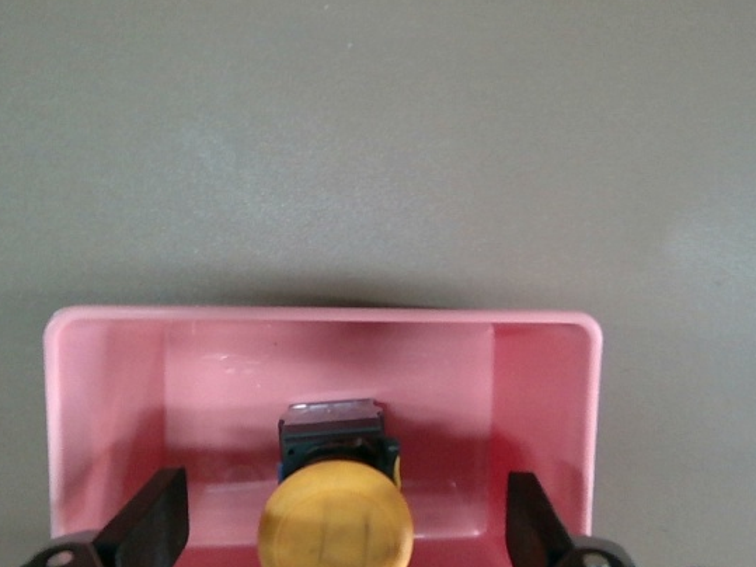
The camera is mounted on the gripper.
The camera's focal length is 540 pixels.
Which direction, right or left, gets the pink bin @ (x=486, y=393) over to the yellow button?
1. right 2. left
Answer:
2. left
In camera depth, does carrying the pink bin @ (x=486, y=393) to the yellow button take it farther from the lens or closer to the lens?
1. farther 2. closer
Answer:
2. closer
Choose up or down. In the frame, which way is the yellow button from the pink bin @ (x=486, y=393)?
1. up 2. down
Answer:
2. down
